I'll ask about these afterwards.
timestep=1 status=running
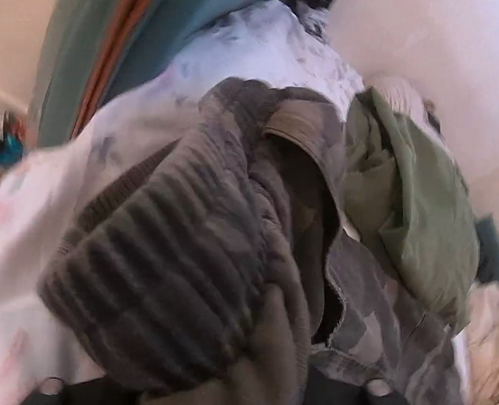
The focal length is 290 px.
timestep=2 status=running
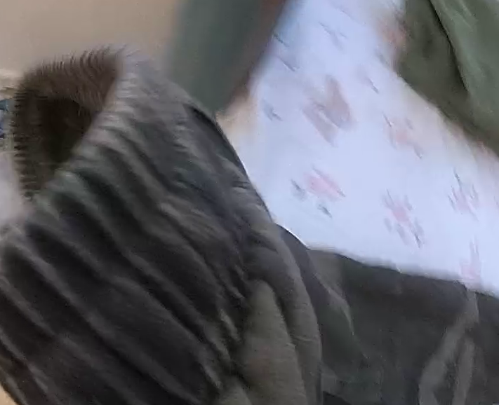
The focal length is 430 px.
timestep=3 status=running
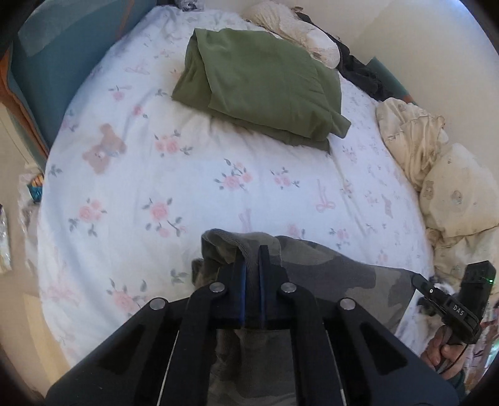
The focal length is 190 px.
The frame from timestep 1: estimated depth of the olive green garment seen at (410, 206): 9in
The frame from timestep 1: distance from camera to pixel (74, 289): 2in
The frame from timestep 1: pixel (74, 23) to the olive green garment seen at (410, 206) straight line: 11in
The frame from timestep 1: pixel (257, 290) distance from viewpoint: 3in
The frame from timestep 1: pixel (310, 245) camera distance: 4in
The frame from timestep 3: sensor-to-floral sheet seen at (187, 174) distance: 9in
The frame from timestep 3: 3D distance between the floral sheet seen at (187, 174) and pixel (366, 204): 14in
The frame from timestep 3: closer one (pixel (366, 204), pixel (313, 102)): pixel (313, 102)
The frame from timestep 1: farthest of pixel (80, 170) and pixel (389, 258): pixel (389, 258)
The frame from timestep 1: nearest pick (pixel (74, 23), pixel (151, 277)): pixel (151, 277)
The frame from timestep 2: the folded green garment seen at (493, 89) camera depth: 17in
